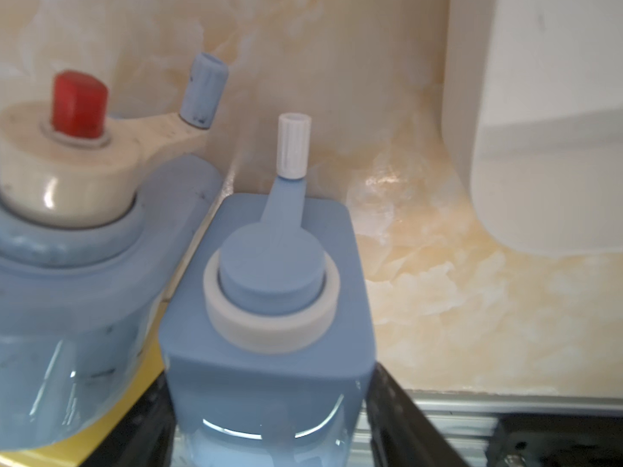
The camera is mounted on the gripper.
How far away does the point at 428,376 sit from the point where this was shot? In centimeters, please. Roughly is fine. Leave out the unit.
19

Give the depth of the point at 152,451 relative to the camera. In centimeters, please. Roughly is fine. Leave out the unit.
6

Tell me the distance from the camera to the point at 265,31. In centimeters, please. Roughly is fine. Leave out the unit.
10

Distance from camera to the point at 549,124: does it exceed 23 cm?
Nope.

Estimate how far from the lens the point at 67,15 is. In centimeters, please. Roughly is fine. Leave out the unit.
9

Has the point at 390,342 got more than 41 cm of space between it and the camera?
Nope.

